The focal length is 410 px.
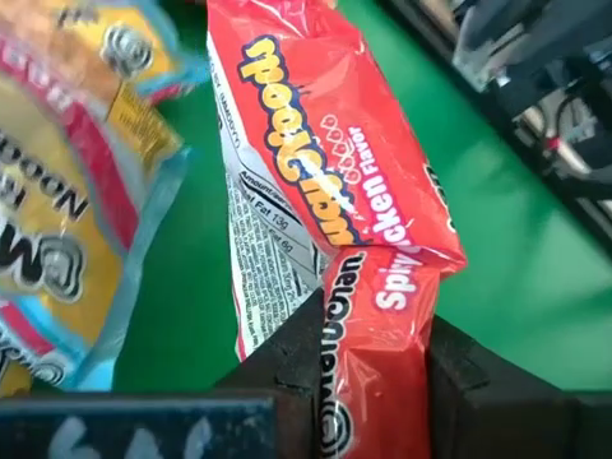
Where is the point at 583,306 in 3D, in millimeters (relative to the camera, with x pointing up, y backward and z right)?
(-83, -428, 298)

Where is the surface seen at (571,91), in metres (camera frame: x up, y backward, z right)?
(0.150, -0.435, 0.288)

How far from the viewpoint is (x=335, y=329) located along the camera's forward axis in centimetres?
7.5

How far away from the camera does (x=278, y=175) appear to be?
0.097 metres

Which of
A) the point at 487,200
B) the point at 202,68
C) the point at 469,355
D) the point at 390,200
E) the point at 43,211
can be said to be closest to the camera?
the point at 469,355

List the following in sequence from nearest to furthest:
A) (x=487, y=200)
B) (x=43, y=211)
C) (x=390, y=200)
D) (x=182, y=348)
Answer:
1. (x=390, y=200)
2. (x=43, y=211)
3. (x=182, y=348)
4. (x=487, y=200)

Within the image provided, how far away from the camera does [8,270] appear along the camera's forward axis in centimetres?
11.1

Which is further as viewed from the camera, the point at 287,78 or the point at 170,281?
the point at 170,281

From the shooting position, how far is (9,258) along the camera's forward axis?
11.1cm

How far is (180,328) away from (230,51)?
0.123 metres

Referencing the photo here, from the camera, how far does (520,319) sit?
1.133ft

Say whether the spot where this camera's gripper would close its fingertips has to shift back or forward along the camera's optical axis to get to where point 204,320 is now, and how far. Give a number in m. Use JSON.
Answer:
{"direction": "forward", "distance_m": 0.083}

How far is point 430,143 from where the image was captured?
1.242ft

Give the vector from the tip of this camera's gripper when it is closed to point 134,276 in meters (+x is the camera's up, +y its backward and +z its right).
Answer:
(0.003, -0.046, -0.078)

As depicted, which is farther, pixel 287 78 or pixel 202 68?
pixel 202 68

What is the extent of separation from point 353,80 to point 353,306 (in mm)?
55

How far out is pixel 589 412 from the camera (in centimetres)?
3.4

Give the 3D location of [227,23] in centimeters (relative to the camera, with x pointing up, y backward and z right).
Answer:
(5.3, -10.8, -2.0)

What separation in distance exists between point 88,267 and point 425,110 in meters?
0.351

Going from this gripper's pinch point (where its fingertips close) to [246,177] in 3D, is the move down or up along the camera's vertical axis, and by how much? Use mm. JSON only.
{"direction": "up", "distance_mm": 33}

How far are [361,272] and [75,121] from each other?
0.341 ft

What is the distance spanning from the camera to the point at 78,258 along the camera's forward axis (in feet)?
0.425

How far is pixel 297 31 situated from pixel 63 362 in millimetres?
120

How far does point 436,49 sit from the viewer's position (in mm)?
453

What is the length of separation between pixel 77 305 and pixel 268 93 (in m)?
0.089

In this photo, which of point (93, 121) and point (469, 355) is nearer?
point (469, 355)

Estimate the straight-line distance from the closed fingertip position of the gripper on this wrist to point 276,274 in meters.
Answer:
0.025
